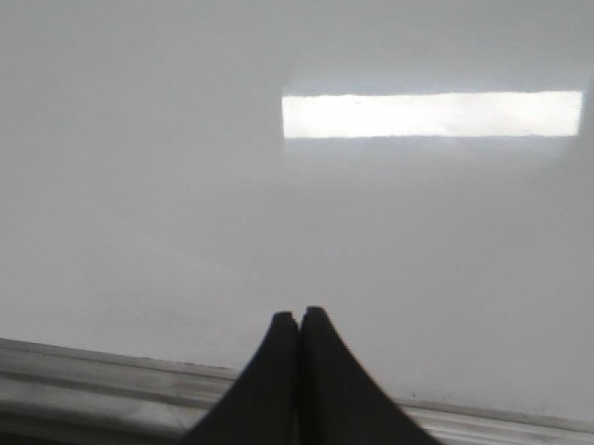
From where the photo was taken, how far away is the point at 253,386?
8.1 cm

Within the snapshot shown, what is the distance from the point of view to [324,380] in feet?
0.27

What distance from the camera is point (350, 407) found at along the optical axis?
0.07m

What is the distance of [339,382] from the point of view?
0.270ft

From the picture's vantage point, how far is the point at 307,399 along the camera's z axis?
3.65 inches

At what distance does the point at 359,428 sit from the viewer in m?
0.07

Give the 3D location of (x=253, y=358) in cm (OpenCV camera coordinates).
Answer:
(-0.8, 2.5, 8.9)

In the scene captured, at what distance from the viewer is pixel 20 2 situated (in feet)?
0.82

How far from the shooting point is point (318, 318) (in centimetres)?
10.7

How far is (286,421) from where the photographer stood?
72mm
